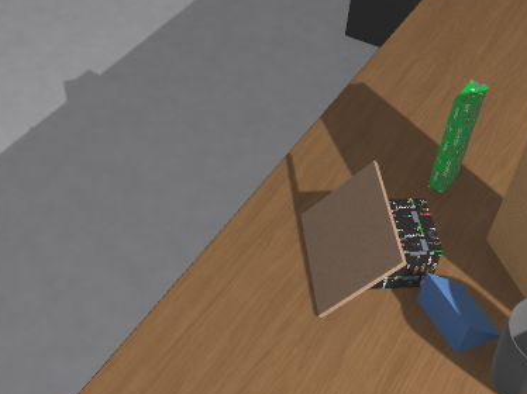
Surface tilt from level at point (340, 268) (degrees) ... 49
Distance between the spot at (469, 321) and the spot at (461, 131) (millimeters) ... 280
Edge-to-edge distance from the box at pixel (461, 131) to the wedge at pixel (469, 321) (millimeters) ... 173
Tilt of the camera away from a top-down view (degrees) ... 45
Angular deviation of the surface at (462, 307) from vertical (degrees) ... 51
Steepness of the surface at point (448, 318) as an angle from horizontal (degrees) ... 90
